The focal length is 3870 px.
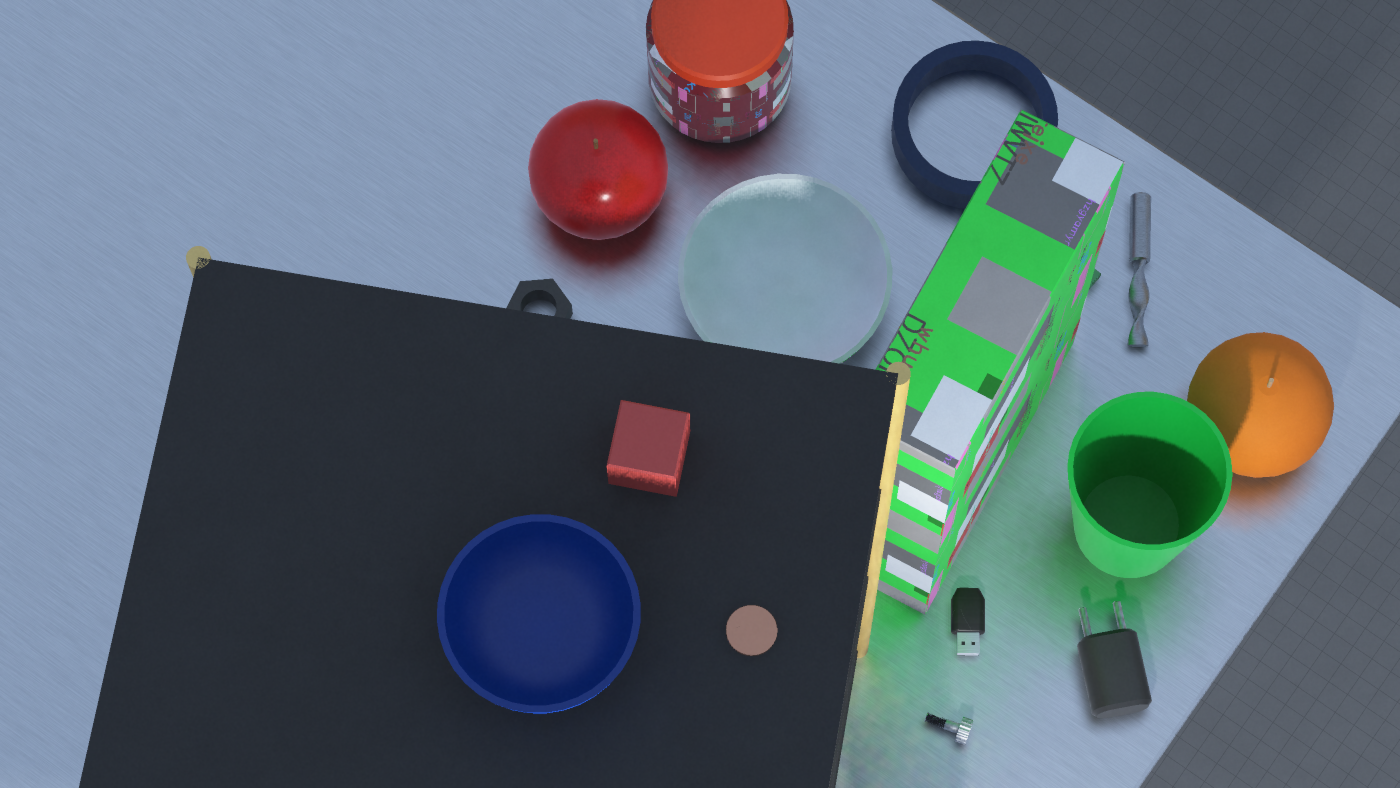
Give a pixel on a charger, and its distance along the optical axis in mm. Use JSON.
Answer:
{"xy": [1113, 668], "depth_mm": 2083}

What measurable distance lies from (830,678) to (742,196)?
0.620 m

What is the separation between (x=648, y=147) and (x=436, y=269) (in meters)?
0.144

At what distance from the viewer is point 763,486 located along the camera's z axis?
1.609 m

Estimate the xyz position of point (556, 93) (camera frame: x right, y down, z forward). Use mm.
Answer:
(-82, -171, 2208)

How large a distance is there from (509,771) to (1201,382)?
649 millimetres

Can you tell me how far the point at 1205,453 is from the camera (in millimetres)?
2055

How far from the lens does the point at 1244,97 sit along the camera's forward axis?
9.704ft

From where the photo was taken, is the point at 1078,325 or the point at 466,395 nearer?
the point at 466,395

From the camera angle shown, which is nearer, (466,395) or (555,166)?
(466,395)

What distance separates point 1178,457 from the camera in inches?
82.27

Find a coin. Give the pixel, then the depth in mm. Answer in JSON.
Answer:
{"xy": [751, 630], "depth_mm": 1589}

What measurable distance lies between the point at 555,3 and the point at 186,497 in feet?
2.240

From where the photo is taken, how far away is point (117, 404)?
2.156m

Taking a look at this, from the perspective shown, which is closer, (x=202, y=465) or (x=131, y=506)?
(x=202, y=465)

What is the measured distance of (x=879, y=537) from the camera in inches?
73.37

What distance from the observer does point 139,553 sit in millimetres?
1602

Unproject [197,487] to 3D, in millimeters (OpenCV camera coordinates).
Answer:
(-209, 39, 1610)

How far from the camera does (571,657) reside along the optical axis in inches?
62.36
